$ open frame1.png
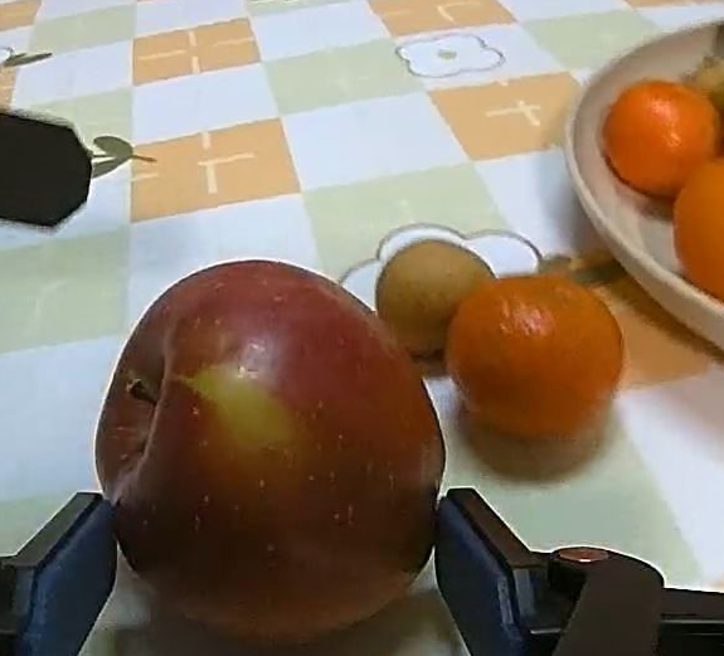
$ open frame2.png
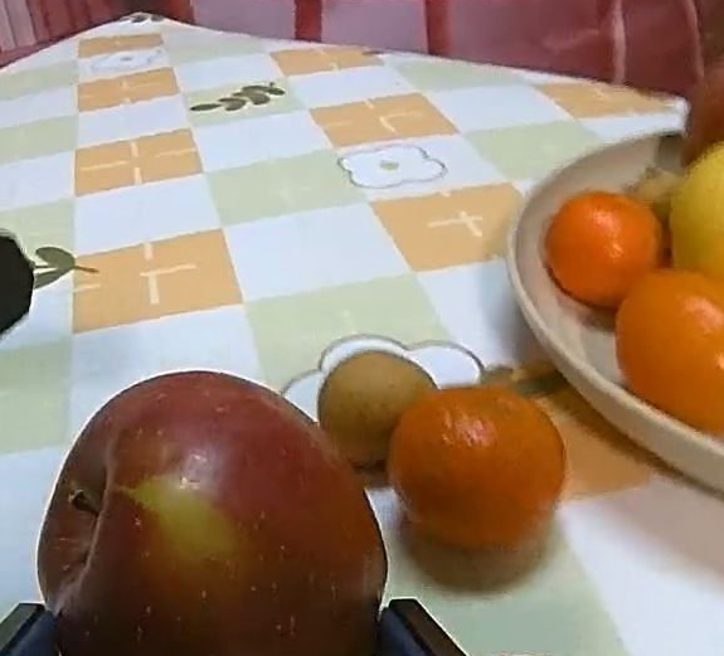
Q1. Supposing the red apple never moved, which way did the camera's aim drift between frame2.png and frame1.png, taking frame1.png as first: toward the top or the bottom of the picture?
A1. The top

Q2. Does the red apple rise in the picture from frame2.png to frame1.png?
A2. Yes

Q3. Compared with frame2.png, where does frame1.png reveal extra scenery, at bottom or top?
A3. Bottom

